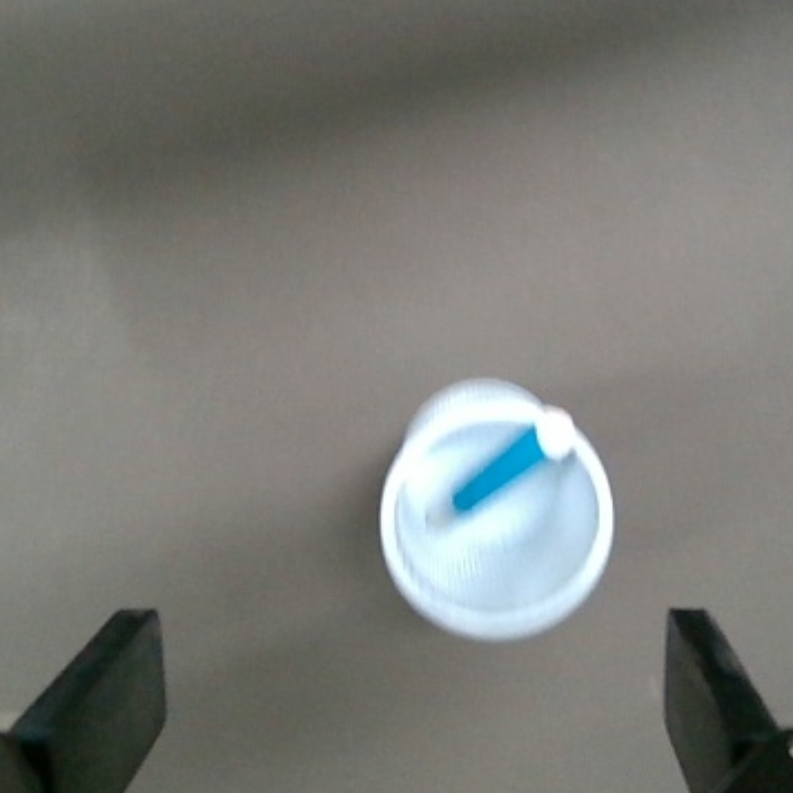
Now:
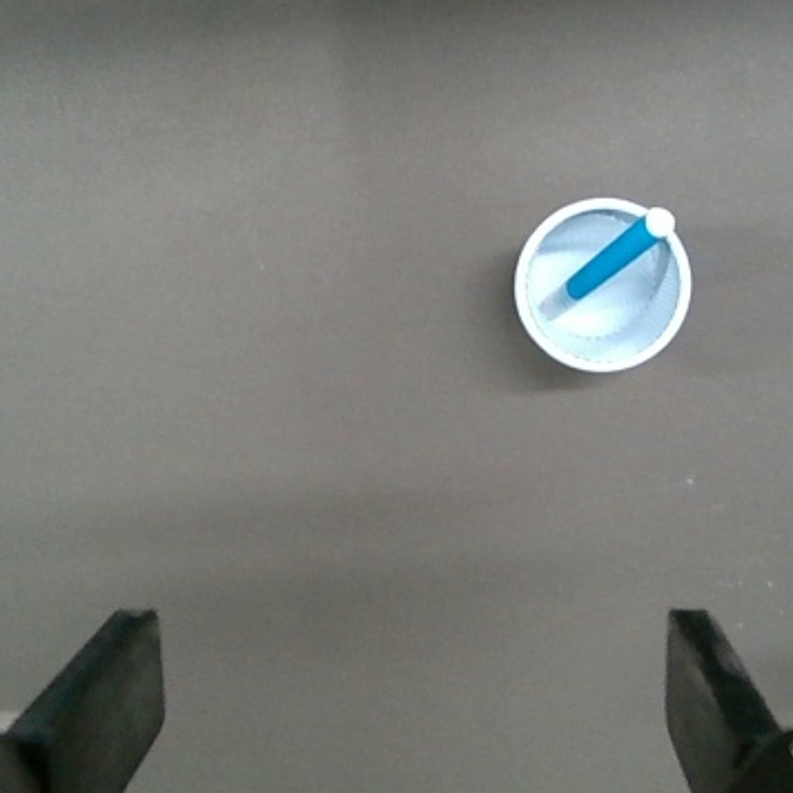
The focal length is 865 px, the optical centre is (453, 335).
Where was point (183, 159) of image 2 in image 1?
out of view
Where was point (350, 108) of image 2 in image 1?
[133, 317]
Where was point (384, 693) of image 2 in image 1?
out of view
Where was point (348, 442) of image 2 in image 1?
[218, 739]
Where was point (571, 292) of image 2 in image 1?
[461, 509]
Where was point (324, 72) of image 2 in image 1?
[89, 279]
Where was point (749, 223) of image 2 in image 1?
[658, 364]
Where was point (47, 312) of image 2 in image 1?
out of view
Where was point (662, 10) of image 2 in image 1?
[500, 128]
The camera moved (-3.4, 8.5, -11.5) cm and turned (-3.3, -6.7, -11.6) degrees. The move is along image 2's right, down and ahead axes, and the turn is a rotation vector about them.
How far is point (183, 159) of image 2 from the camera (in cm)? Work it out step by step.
Match in image 1: out of view, so can't triangulate
Estimated depth ~ 56.0 cm
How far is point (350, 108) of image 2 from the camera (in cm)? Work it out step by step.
Match in image 1: (133, 317)
Lens distortion: small
Corrected for the turn = (133, 317) rotated by (3.3, 6.7, 11.6) degrees = (257, 217)
Disparity in y = 217 - 108 = 109 px
Pixels from centre = 217 - 335 = -118 px
Depth = (focal length * move down - pixels from centre * move ahead) / disparity = (865 * 8.5 - (-118) * (-11.5)) / 109 = (7352.5 - 1357) / 109 = 5995.5 / 109 = 55.0 cm
